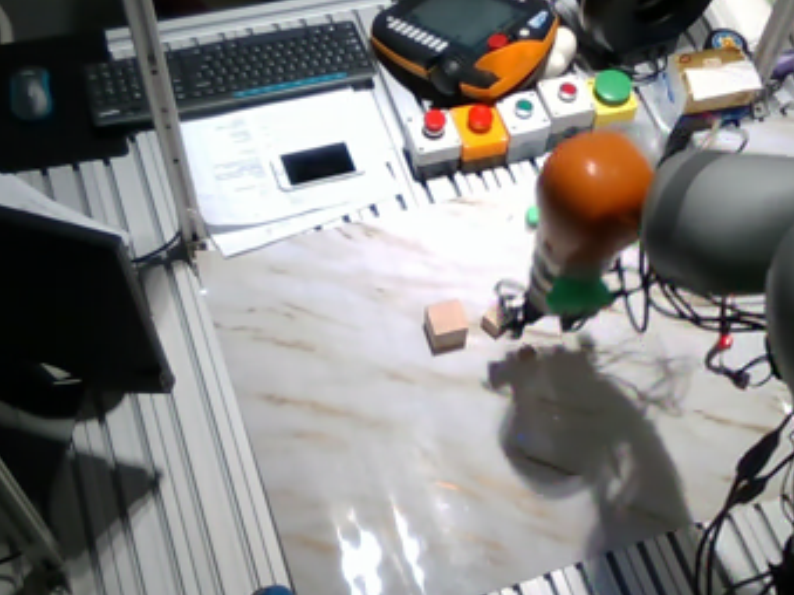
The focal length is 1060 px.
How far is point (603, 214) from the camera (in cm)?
107.8
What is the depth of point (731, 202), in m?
0.92
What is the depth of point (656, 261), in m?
0.99
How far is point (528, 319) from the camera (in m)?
1.41
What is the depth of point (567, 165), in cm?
107.7
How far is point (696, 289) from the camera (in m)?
0.98
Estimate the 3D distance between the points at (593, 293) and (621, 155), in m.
0.33
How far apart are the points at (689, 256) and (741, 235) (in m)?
0.05
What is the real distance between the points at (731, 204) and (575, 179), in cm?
20.6
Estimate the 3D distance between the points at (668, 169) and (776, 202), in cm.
11.6
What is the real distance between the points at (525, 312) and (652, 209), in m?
0.46
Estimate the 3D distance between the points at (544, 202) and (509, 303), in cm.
26.9
